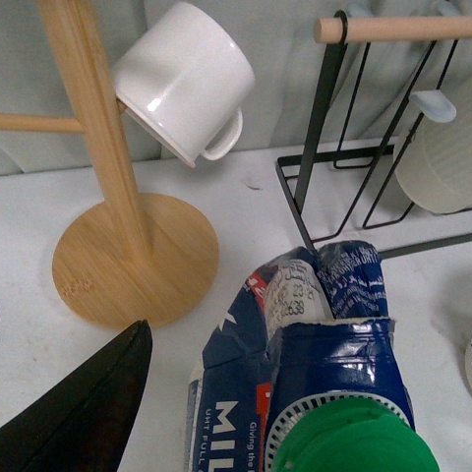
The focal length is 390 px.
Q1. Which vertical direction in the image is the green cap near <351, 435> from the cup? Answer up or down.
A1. Down

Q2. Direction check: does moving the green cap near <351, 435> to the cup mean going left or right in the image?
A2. Left

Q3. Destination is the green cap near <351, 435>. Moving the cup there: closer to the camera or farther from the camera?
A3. Closer

